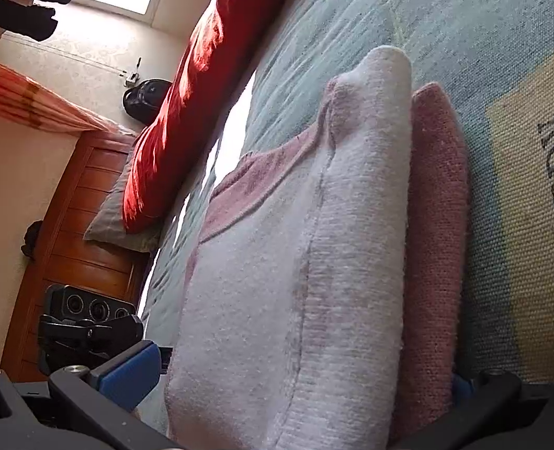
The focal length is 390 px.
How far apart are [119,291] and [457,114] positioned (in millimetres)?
1682

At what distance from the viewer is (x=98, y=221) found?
5.363ft

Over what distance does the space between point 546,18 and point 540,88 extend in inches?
1.36

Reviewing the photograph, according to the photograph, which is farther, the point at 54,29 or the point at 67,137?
the point at 67,137

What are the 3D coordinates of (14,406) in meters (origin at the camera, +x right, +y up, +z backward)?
(-0.055, -0.036, -0.061)

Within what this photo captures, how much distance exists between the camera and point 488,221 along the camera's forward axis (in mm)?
115

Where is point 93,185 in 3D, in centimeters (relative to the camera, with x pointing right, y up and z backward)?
(-91.3, 20.9, -179.3)

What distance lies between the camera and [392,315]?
9.5cm

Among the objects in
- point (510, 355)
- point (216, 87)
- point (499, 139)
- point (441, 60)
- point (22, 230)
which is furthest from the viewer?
point (22, 230)

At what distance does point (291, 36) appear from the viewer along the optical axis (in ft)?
1.545

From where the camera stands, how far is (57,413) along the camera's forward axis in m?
0.074

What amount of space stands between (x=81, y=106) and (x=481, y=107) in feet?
7.305

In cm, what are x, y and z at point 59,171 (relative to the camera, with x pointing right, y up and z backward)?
(-112.9, 29.5, -180.5)

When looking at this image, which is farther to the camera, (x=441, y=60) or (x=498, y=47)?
(x=441, y=60)

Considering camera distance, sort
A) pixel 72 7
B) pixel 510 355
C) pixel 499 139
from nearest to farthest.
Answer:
pixel 510 355 → pixel 499 139 → pixel 72 7

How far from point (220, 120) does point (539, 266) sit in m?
0.839

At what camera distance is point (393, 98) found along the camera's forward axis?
4.55 inches

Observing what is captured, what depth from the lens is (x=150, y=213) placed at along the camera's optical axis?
1415mm

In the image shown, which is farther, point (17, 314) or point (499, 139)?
point (17, 314)

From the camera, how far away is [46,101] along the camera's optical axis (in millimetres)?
1766

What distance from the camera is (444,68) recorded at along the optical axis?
165 mm

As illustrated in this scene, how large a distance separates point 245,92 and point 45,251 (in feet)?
4.543

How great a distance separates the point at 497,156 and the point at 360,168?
0.056 metres
